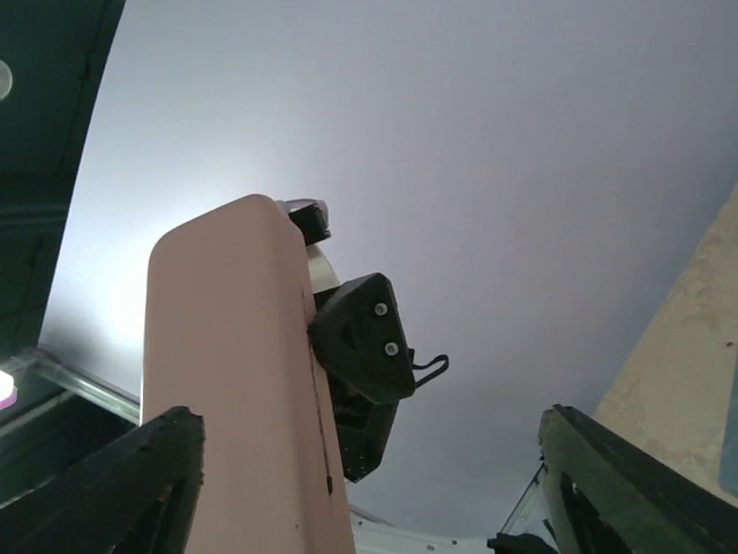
How far away does the case seen at (230, 404) sit from the point where this was shot? (Unit: mm) Measured from the camera, the case seen at (230, 404) is 153 millimetres away.
How far away does the spot at pixel (541, 506) sit from the point where this was shot? (Unit: mm) Measured from the camera, the spot at pixel (541, 506) is 714 millimetres away.
How far away does the spot at pixel (397, 203) sit from the point where this was shot? (Unit: mm) Measured from the camera, the spot at pixel (397, 203) is 722 millimetres away.
How far away does the spot at pixel (392, 44) sit from the point where this was shot? (Unit: mm) Measured from the camera, the spot at pixel (392, 44) is 680 millimetres away.
How far away does the spot at pixel (311, 150) sit from the point where this was shot? (Unit: mm) Measured from the camera, the spot at pixel (311, 150) is 725 millimetres away.
How far away does the spot at pixel (318, 371) sit from the point where this was shot? (Unit: mm) Measured from the camera, the spot at pixel (318, 371) is 173 millimetres away.
distance the spot at pixel (392, 44) and the case seen at (230, 404)
(Unit: mm) The actual distance between the spot at pixel (392, 44) and the case seen at (230, 404) is close to 662 millimetres.
Please identify which of the spot at pixel (426, 59) and the spot at pixel (89, 277) is nearest the camera. In this photo, of the spot at pixel (426, 59) and the spot at pixel (89, 277), the one closer to the camera is the spot at pixel (426, 59).
